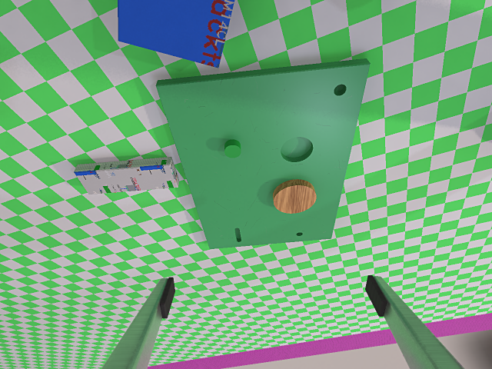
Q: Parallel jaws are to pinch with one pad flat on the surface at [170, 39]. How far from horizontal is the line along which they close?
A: approx. 90°
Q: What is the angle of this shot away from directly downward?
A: approx. 46°
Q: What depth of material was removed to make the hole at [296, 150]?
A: approx. 0.006 m
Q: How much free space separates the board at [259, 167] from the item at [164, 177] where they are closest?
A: approx. 0.008 m
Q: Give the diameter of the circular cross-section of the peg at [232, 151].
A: approx. 0.013 m
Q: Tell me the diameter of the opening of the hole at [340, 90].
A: approx. 0.008 m
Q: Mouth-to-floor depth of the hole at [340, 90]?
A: approx. 0.006 m
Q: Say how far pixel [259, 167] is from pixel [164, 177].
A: approx. 0.080 m
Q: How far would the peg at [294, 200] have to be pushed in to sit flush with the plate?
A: approx. 0.007 m
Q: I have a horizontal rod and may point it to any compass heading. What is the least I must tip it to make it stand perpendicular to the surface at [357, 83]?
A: approx. 90°
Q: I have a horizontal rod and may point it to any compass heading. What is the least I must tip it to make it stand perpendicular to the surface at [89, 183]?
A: approx. 90°
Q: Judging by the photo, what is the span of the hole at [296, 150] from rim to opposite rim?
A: approx. 0.026 m
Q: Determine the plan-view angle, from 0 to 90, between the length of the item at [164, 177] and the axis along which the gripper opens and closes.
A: approx. 3°
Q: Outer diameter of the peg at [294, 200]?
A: approx. 0.039 m
